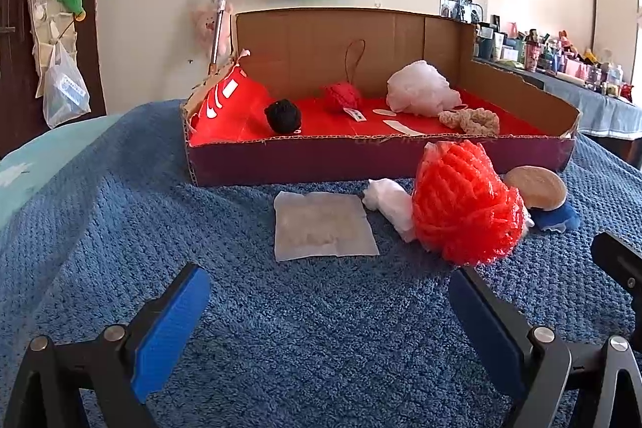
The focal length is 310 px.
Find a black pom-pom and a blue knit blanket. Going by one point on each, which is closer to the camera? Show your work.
Black pom-pom: at (284, 117), depth: about 29.2 cm
Blue knit blanket: at (325, 382), depth: about 9.8 cm
Compare the depths: 9.8 < 29.2
Closer: blue knit blanket
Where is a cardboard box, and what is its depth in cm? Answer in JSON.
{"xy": [303, 50], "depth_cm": 41.5}
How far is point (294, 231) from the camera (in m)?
0.177
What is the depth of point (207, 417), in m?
0.080
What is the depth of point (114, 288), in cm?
12.5
